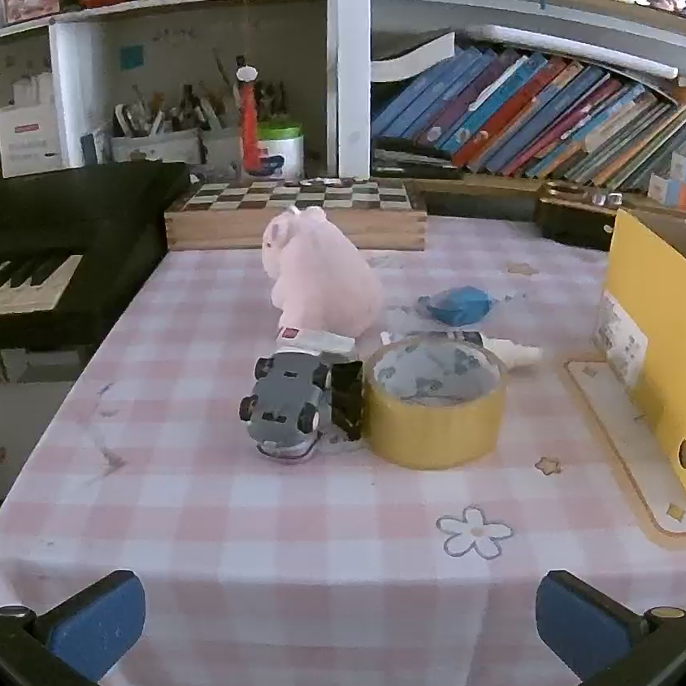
What is the distance between the camera and the yellow tape roll seen at 425,377, in mm? Just the number. -> 389
how wide is the yellow tape roll seen at 425,377, more than 40 millimeters? Return a boolean. -> true
what is distance of the wooden chessboard box seen at 380,215 to the camera
Use mm. Just the number. -> 622
How far into the scene is the black Yamaha keyboard seen at 41,259, counting from the camera, in mm? Just the number. -> 599
